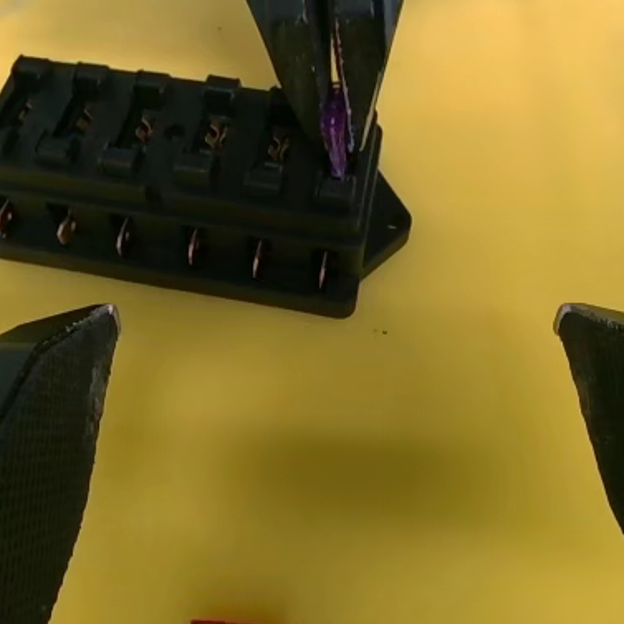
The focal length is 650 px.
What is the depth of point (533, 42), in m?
0.196
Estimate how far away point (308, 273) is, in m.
0.145
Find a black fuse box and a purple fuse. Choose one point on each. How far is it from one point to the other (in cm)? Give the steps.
Black fuse box: pixel (151, 177), depth: about 13.7 cm
Purple fuse: pixel (335, 110), depth: about 12.5 cm
Gap in the image plane: about 3.9 cm
Depth gap = 13.7 - 12.5 = 1.2 cm
Distance = sqrt(gap in the image plane^2 + depth gap^2) = sqrt(3.9^2 + 1.2^2) = 4.1 cm
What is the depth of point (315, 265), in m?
0.144
